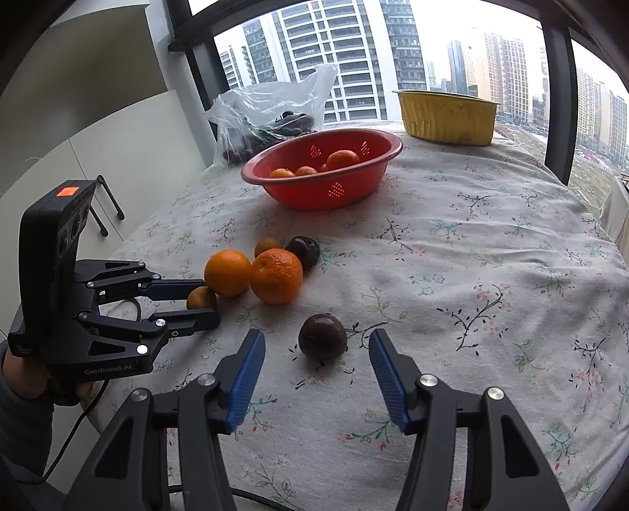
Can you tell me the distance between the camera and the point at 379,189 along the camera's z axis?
26.8 cm

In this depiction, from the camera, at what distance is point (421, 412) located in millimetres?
61

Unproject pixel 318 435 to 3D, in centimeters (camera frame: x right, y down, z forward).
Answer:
(0.1, 8.7, 10.8)

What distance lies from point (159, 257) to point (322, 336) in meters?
0.267

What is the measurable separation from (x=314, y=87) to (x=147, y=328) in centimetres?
53.7

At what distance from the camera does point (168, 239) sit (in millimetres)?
308

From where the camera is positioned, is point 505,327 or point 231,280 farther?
point 231,280

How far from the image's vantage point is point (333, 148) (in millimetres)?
333

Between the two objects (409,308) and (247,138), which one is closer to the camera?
(409,308)

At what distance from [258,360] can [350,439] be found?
0.213 feet

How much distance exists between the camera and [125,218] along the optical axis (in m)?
0.449

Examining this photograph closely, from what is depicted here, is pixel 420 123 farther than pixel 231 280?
Yes

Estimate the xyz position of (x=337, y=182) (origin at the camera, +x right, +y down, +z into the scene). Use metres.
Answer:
(0.021, -0.086, 0.216)

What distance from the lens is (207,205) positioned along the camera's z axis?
359 millimetres

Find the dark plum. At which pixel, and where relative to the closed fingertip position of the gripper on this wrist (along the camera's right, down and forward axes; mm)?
(322,335), offset (3, -2, 1)

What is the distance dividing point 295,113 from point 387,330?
61.3cm

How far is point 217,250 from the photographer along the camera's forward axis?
25.3cm

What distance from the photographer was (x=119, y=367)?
0.321 ft
